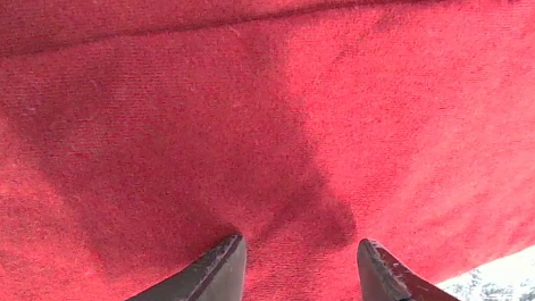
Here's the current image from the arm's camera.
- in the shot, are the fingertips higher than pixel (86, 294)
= yes
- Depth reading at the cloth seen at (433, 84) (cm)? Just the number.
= 14.2
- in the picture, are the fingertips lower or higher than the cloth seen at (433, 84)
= lower
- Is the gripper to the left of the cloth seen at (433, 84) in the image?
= yes
